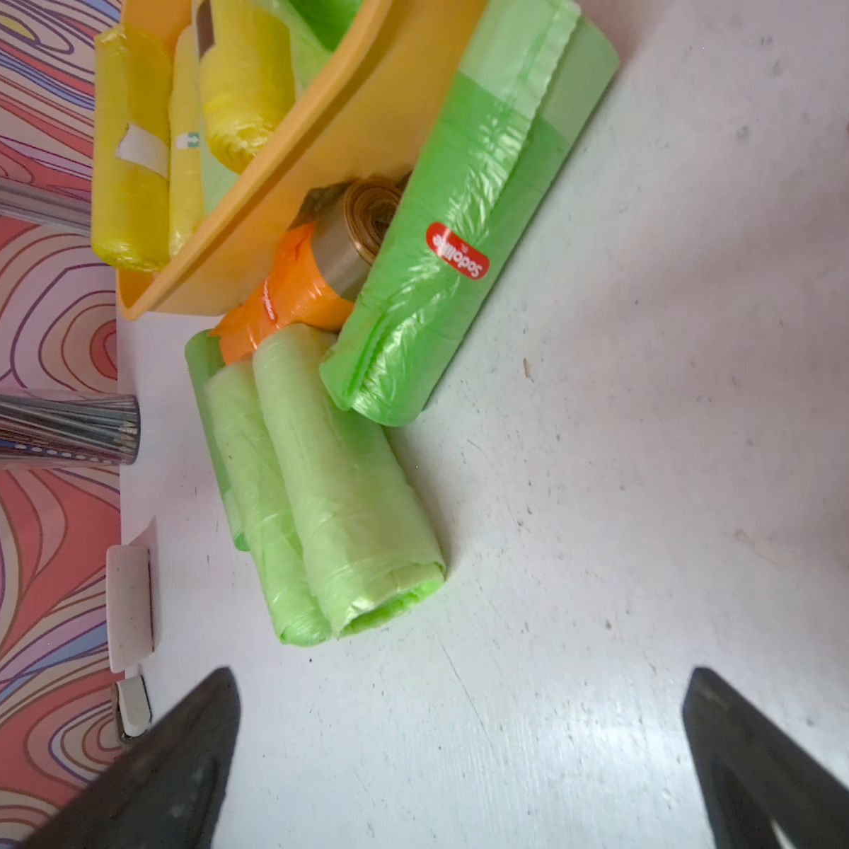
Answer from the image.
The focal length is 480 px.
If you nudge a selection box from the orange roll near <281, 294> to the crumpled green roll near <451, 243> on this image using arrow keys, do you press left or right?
right
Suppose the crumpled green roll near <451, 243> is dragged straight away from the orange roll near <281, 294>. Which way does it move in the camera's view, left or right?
right
